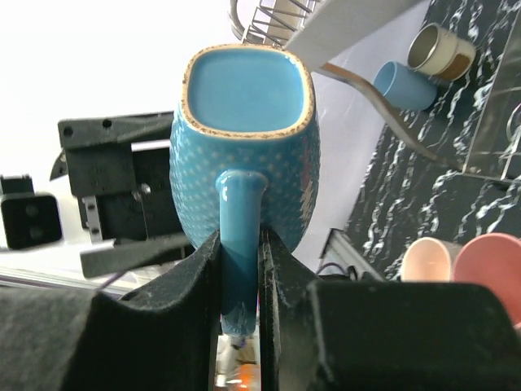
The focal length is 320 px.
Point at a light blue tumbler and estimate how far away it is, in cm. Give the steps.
Pixel: (403, 84)
Opposite edges: (377, 74), (432, 103)
Span in the image = √((432 − 377)² + (103 − 74)²) = 62 px
True span ≈ 11.8 cm
Depth = focal length × true span / span in the image = 320 × 11.8 / 62 = 60.9 cm
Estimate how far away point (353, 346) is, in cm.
3.0
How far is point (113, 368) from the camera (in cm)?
3.3
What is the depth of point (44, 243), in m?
0.25
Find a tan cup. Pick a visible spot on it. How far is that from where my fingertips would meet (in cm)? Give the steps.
Where the fingertips would meet: at (243, 234), depth ≈ 14.9 cm
Tan cup: at (440, 49), depth ≈ 52.1 cm
Forward = object depth − fingertip depth = 52.1 − 14.9 = 37.2 cm
Right of the fingertips ≈ 30.2 cm
Down from the fingertips ≈ -26.2 cm
Total distance = √(forward² + right² + down²) = √(37.2² + 30.2² + (-26.2)²) = 54.6 cm
